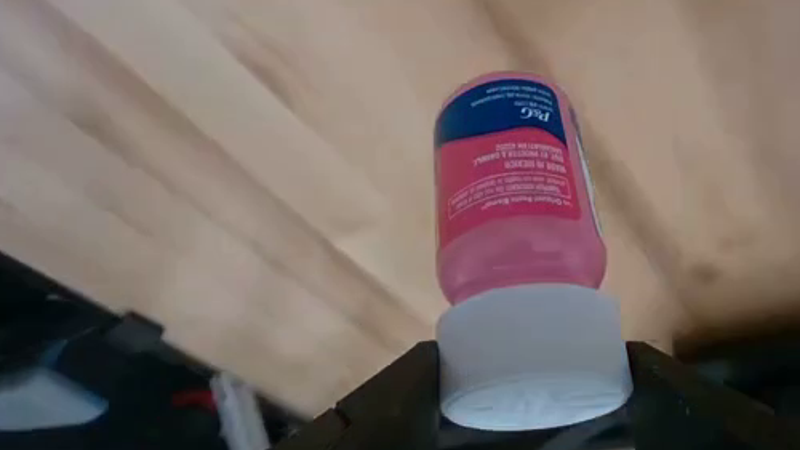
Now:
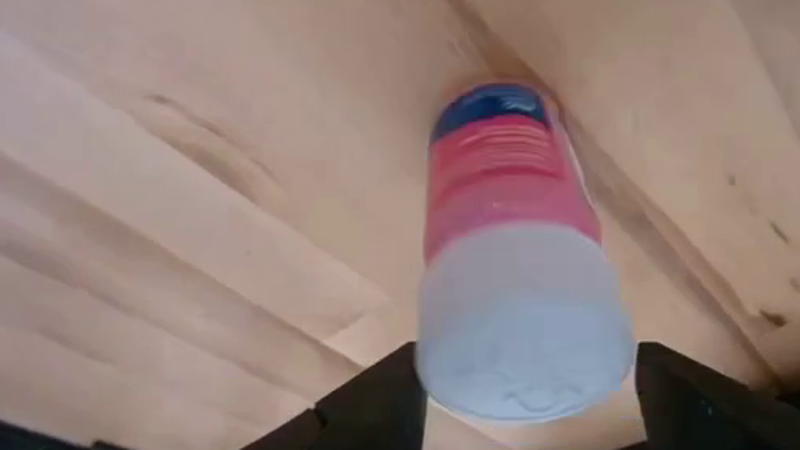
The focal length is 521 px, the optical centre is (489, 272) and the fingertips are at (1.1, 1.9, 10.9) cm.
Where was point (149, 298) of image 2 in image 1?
[198, 185]
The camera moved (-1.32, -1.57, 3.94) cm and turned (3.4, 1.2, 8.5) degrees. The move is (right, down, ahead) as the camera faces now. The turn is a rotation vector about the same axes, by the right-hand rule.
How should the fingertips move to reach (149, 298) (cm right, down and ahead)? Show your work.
Same point in image 1: (198, 185)
Lens distortion: small
With the camera's turn undone = (198, 185) rotated by (-3.4, -1.2, -8.5) degrees = (178, 260)
Disparity in y = 260 − 298 = -38 px
Pixels from centre = 260 − 272 = -12 px
Depth = (focal length × move down − pixels from centre × move ahead) ÷ disparity = (521 × (-1.57) − (-12) × 3.94) ÷ (-38) = (-817.97 − (-47.28)) ÷ (-38) = -770.69 ÷ (-38) = 20.3 cm
Right of the camera ≈ -13.4 cm
Down from the camera ≈ 1.0 cm
Offset = (right, down, depth) − fingertips = (-13.4, 1.0, 20.3) − (1.1, 1.9, 10.9) = (-14.5, -0.9, 9.4) cm
Would closing now pinch that exact spot? no
